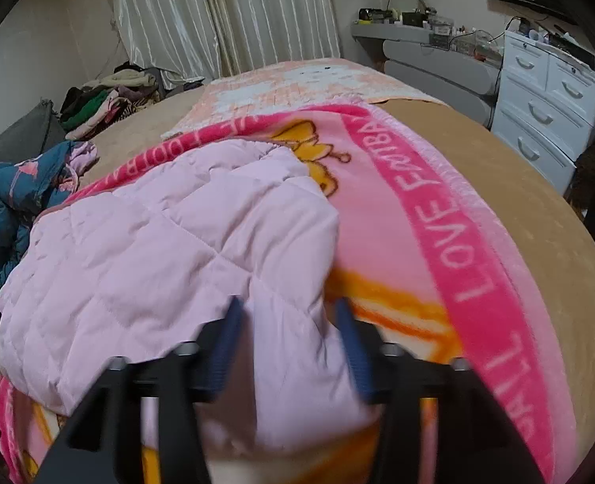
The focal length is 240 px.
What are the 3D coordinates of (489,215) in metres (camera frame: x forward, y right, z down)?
(0.224, 0.232, -0.032)

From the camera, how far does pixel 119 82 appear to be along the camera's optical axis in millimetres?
1314

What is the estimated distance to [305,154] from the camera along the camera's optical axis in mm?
358

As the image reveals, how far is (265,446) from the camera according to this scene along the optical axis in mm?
80

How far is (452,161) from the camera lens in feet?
1.001

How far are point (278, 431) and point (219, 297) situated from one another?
2.93 inches

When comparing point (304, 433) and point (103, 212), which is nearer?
point (304, 433)

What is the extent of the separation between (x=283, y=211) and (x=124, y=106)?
2158mm

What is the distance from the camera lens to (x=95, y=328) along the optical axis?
10.5 cm

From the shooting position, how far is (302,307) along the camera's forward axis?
0.365 ft

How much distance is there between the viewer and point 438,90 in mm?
1086

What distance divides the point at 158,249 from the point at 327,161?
0.265 m

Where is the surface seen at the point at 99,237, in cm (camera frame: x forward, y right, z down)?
(14.7, -15.9, -0.4)

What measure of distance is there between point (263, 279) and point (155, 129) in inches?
36.19

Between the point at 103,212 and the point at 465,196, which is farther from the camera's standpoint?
the point at 465,196

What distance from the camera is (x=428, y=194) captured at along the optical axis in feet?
0.853

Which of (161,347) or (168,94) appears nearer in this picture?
(161,347)
